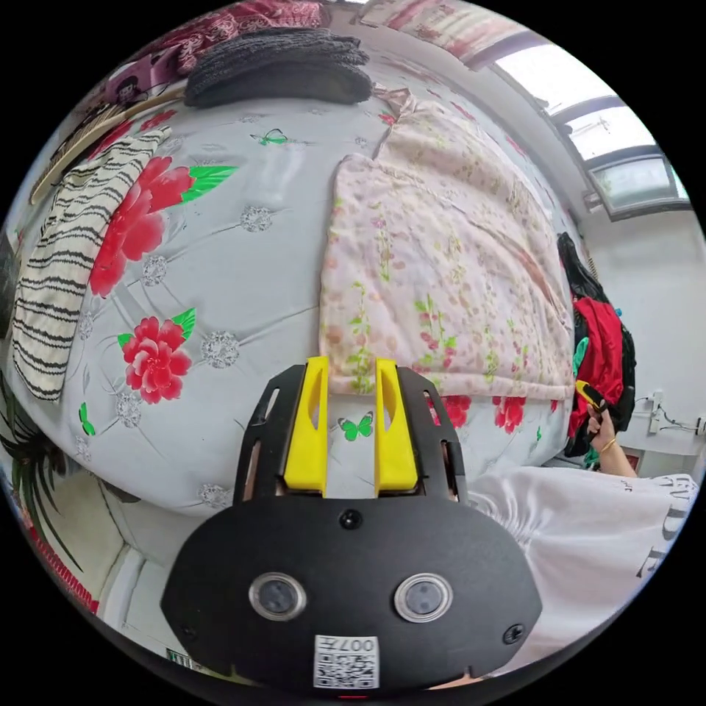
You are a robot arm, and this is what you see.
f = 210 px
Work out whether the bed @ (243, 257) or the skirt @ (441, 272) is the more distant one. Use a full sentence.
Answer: Between the bed @ (243, 257) and the skirt @ (441, 272), the greater distance from the camera belongs to the skirt.
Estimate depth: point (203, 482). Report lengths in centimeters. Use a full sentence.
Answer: Point (203, 482) has a depth from the camera of 13.2 cm.
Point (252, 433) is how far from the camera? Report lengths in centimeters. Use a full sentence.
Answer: Point (252, 433) is at a depth of 7.4 cm.
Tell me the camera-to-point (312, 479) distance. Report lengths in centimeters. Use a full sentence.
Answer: In camera coordinates, point (312, 479) has a depth of 6.1 cm.
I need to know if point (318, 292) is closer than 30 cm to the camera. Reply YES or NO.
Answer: YES
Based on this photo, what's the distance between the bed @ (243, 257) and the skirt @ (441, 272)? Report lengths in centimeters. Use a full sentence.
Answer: A string stretched from the bed @ (243, 257) to the skirt @ (441, 272) would measure 21.9 cm.
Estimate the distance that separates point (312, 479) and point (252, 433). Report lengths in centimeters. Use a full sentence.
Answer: In the real scene, point (312, 479) and point (252, 433) are separated by 3.1 cm, point to point.
